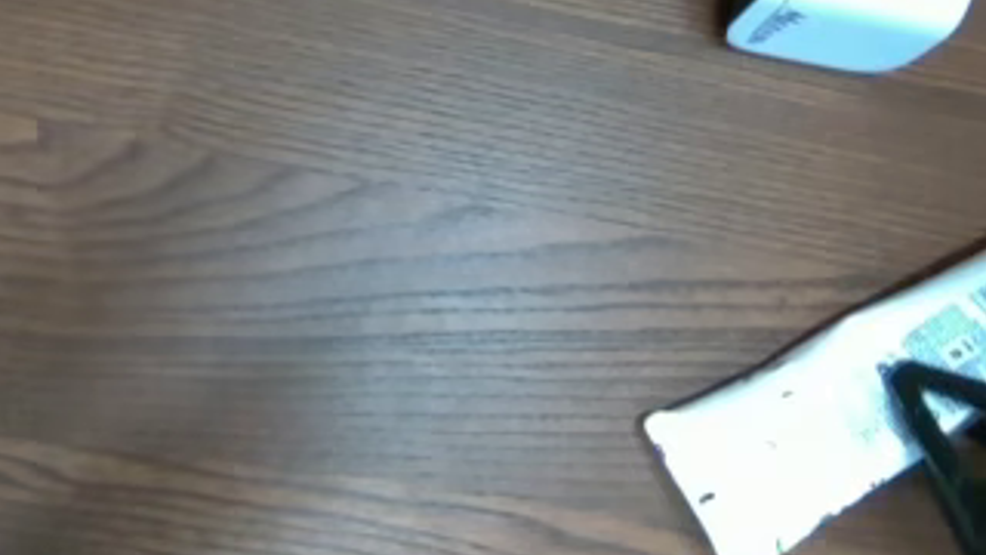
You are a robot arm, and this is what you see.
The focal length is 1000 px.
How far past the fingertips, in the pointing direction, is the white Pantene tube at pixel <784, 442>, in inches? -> 10.7 inches.
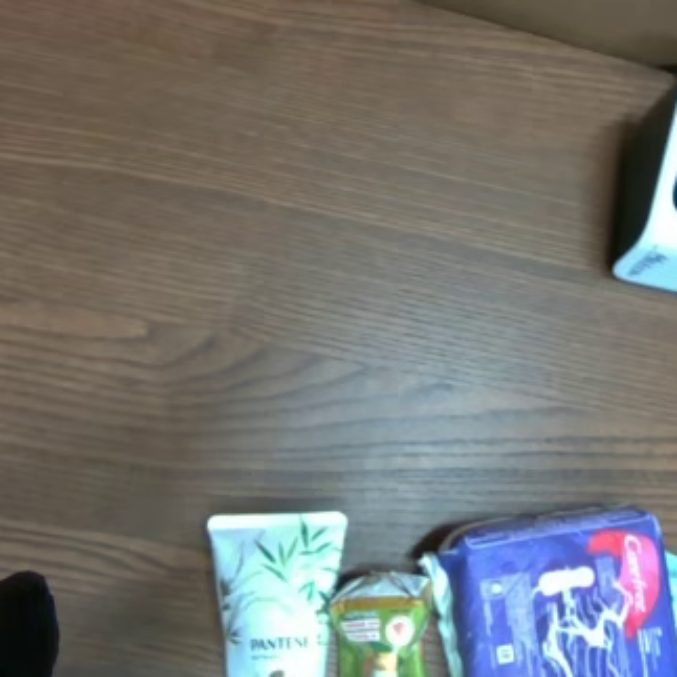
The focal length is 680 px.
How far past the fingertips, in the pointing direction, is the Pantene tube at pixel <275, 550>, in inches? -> 8.9 inches.
